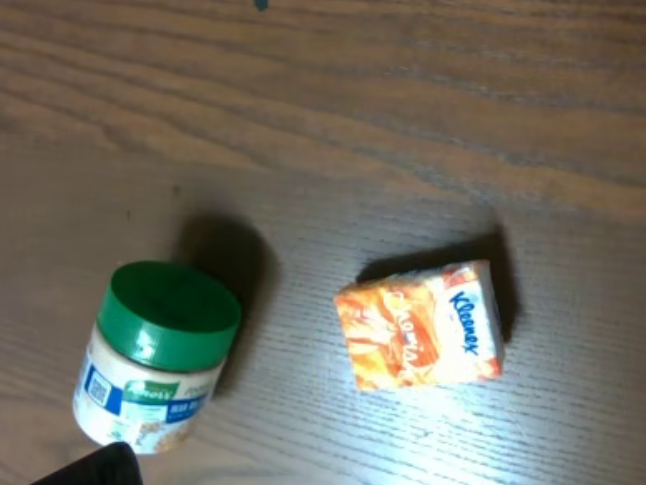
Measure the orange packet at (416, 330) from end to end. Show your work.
Actual size ≈ 7.3 cm
Edges: (348, 344), (496, 316)
Size in pixels = √((496 - 348)² + (344 - 316)²) = 151 px
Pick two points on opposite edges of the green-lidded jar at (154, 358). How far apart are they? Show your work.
Actual size ≈ 6.1 cm
Edges: (91, 335), (214, 381)
Size in pixels = √((214 - 91)² + (381 - 335)²) = 131 px
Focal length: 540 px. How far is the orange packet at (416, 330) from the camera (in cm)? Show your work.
Distance = focal length · actual size / size in pixels = 540 · 7.3 / 151 = 26.1 cm
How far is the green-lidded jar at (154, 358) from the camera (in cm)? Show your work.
Distance = focal length · actual size / size in pixels = 540 · 6.1 / 131 = 25.1 cm
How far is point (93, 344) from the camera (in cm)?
26.0
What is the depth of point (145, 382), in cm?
25.6
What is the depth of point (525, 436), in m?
0.280
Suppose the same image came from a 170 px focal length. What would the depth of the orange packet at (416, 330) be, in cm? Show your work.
Distance = focal length · actual size / size in pixels = 170 · 7.3 / 151 = 8.2 cm
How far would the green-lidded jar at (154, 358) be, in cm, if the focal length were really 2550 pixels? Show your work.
Distance = focal length · actual size / size in pixels = 2550 · 6.1 / 131 = 118.7 cm
